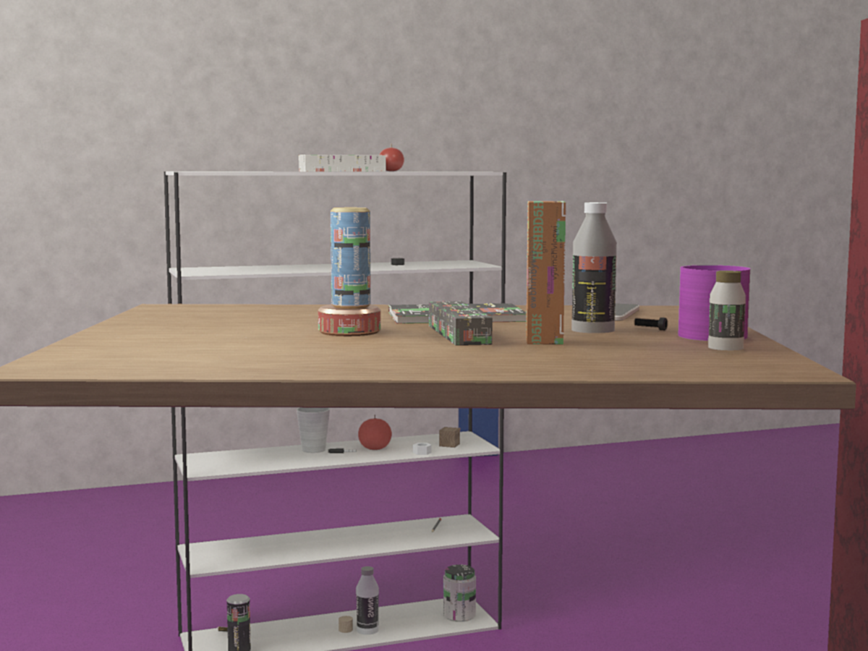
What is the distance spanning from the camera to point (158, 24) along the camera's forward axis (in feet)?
12.660

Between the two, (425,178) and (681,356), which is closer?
(681,356)

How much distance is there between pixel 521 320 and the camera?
1.634 meters

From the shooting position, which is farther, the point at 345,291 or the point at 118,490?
the point at 118,490

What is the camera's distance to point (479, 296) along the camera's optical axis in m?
4.383

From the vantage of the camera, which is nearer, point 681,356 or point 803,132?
point 681,356

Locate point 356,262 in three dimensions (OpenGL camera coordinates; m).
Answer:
(-0.102, 0.083, -1.485)

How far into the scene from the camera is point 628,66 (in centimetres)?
446.3

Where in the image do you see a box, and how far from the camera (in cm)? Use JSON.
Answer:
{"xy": [461, 323], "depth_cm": 140.6}

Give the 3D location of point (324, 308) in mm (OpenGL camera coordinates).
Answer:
(-147, 23, -1502)

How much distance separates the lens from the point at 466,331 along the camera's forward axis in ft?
4.621

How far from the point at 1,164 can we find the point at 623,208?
236.2 centimetres

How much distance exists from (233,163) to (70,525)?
4.492 ft

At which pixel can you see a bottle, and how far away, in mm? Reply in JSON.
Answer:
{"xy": [727, 312], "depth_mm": 1373}

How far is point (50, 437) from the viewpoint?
392.2 centimetres

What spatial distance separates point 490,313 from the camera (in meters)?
1.636

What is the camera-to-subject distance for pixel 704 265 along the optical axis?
1.526 metres

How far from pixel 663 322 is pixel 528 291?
23.5 cm

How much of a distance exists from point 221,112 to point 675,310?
258.3cm
